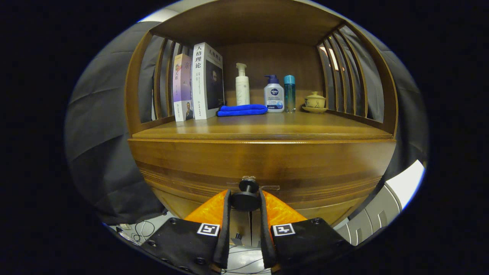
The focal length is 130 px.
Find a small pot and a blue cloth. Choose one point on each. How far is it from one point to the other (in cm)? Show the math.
Small pot: at (314, 100), depth ≈ 33.0 cm
Blue cloth: at (252, 109), depth ≈ 32.3 cm
Offset across the image ≈ 20.3 cm
Depth offset = 33.0 − 32.3 = 0.7 cm
Straight-line distance = √(offset across the image² + depth offset²) = √(20.3² + 0.7²) = 20.3 cm
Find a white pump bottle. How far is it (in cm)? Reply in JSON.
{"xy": [242, 79], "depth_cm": 34.2}
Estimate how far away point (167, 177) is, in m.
0.187
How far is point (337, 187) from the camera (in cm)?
14.6
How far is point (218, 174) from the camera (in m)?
0.163
